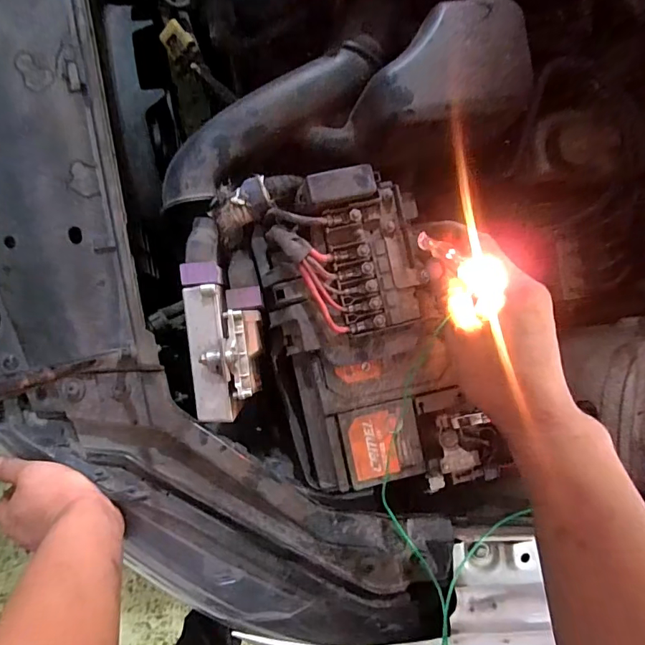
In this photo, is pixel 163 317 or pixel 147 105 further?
pixel 147 105

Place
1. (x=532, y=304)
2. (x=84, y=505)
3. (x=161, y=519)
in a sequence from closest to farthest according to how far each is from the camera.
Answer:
(x=532, y=304)
(x=84, y=505)
(x=161, y=519)

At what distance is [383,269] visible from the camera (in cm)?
41.5

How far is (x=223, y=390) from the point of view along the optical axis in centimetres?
40.7

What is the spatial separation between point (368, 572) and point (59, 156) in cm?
48.5

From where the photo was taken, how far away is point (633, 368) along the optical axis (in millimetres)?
455

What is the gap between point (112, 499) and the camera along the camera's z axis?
0.415m

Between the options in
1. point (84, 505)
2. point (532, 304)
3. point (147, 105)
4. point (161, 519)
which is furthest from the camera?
point (147, 105)

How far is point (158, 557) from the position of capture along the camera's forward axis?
432mm

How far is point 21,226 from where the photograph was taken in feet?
1.329

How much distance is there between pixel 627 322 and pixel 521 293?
1.094 ft

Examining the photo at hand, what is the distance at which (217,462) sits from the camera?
16.42 inches

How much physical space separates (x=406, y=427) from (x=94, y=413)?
0.294 m

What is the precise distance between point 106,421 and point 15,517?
0.112m

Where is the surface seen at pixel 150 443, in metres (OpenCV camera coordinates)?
(-0.166, 0.117, 0.430)

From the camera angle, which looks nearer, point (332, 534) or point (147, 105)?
point (332, 534)

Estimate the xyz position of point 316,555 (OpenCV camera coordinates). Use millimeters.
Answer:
(-6, 226, 431)

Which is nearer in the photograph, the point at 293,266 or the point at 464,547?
the point at 293,266

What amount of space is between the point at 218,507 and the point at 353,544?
13.5 cm

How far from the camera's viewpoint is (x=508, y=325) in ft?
0.957

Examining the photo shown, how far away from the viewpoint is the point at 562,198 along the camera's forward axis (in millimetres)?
533

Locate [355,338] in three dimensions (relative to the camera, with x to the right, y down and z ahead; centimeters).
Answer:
(3.0, 1.5, 41.5)

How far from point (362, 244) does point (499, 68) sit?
18.8 centimetres
